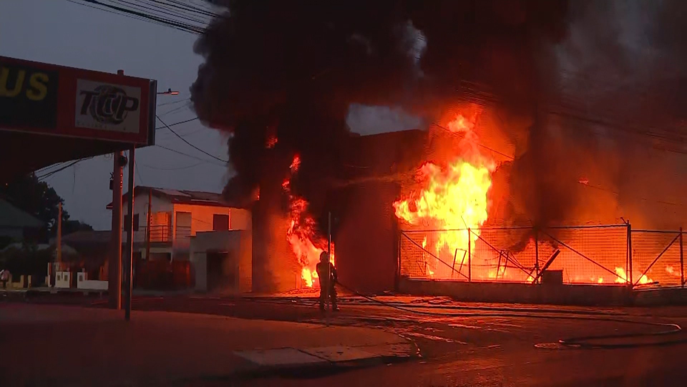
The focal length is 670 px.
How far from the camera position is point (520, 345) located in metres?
11.8

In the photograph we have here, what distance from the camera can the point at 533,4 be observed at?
890 inches

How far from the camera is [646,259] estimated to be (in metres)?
24.4

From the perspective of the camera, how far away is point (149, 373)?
8680 millimetres

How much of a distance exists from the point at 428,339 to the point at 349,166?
15.4m

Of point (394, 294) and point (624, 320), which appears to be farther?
point (394, 294)

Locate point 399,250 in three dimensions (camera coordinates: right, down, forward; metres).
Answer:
(2.18, 2.22, 26.33)

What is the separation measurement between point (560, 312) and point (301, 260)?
13238mm

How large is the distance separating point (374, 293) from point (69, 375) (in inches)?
736

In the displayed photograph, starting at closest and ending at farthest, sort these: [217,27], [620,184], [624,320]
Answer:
[624,320], [217,27], [620,184]

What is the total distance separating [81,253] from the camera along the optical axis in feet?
153

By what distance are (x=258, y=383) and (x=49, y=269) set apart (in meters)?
38.2

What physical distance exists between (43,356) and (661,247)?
2251 cm

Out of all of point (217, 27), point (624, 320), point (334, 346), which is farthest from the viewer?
point (217, 27)

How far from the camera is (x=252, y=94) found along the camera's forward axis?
1017 inches

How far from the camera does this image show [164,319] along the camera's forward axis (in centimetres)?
1495

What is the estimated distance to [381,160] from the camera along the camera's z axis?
1072 inches

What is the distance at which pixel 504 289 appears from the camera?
21750 millimetres

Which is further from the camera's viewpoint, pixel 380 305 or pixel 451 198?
pixel 451 198

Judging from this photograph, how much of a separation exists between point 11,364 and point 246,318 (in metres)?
7.57

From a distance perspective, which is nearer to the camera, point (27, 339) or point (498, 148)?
point (27, 339)

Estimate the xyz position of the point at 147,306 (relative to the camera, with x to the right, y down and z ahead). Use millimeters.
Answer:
(-6098, 3509, 20953)

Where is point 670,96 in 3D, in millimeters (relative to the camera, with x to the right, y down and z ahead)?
(11382, -3387, 23422)
